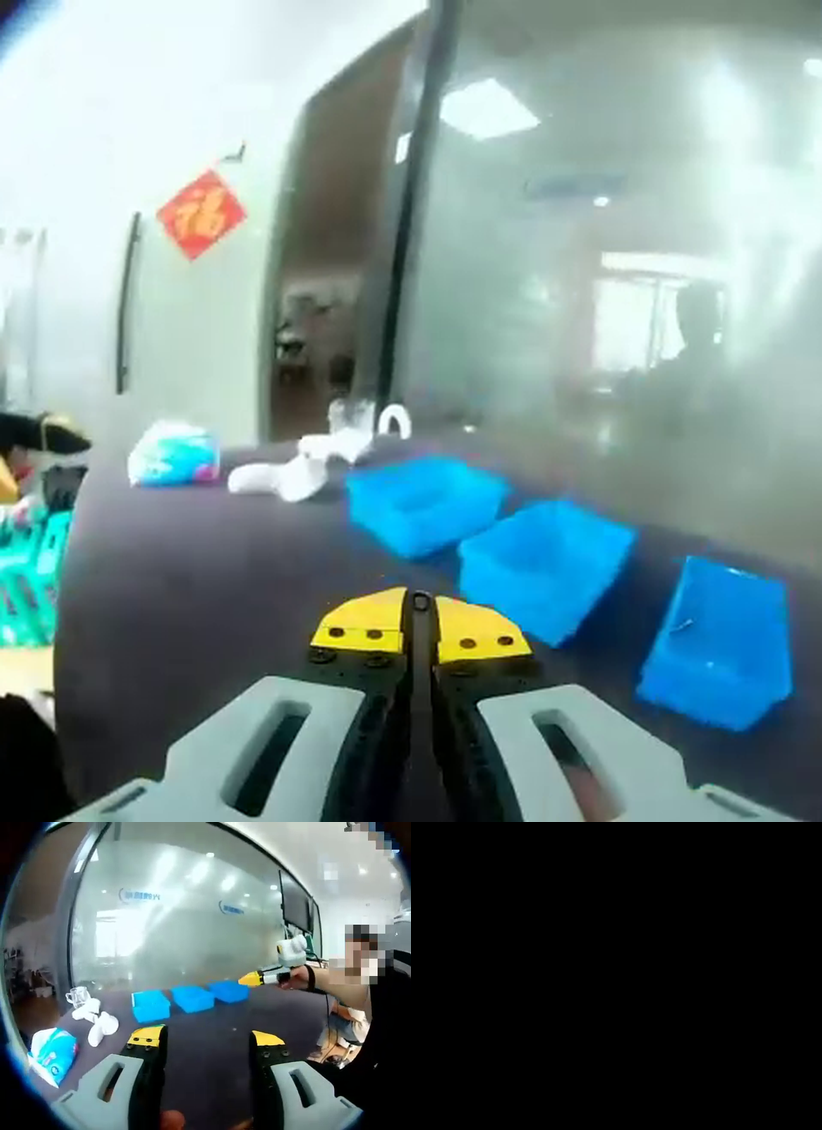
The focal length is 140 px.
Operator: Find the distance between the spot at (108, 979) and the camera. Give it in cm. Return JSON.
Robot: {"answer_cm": 55.7}
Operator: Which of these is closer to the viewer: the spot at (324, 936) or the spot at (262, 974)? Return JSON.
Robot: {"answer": "spot at (262, 974)"}
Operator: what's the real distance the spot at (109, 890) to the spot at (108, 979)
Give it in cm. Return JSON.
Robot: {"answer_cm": 47.7}
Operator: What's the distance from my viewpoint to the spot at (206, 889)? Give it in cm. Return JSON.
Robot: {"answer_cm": 79.1}
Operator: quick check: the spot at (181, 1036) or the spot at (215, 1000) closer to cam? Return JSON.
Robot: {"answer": "spot at (181, 1036)"}
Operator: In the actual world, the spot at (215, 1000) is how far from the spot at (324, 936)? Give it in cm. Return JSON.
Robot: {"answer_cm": 374.8}
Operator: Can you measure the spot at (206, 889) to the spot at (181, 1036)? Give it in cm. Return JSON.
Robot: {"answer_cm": 85.5}
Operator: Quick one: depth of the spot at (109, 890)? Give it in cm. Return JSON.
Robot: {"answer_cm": 47.9}
